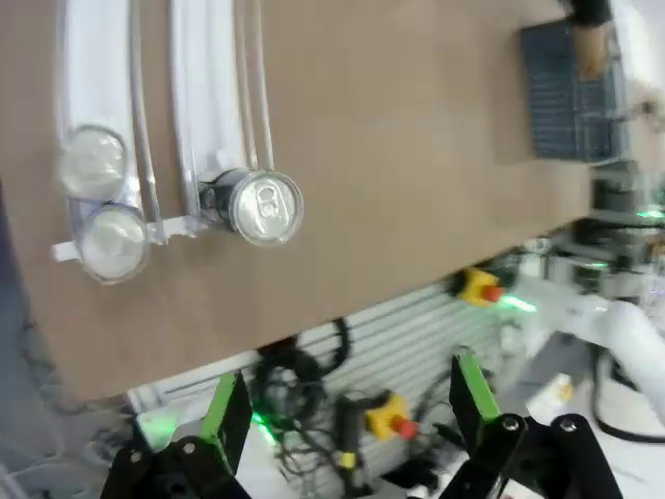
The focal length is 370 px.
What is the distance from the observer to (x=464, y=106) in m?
0.553

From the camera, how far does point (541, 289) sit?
0.873m

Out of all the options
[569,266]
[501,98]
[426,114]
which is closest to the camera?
[426,114]

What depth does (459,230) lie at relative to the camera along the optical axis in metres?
0.598

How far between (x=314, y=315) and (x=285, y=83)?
288 mm

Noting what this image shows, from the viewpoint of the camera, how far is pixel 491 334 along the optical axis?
0.953 metres

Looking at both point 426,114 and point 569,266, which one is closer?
point 426,114

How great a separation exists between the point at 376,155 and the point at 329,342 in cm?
35.8

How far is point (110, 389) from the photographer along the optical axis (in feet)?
1.171

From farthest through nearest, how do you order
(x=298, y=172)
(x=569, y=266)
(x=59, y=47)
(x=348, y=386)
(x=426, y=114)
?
(x=569, y=266) → (x=348, y=386) → (x=426, y=114) → (x=298, y=172) → (x=59, y=47)

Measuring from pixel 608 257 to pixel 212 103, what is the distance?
3.137 meters

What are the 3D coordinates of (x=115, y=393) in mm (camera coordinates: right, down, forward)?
(-256, 142, 360)

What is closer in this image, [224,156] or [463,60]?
[224,156]

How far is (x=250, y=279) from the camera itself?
0.423 m

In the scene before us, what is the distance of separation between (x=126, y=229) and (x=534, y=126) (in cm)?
74.0

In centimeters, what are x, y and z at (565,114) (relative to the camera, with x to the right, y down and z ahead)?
(43.4, -29.6, 59.2)

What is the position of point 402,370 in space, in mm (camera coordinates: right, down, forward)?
(138, 225, 800)

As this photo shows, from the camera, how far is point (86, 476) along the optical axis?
1.159 meters

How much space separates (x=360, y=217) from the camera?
1.597ft

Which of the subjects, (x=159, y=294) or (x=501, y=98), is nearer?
(x=159, y=294)

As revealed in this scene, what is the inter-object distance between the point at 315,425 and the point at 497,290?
0.470 m

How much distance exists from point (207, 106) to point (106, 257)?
209 mm

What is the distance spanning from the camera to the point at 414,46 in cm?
47.7
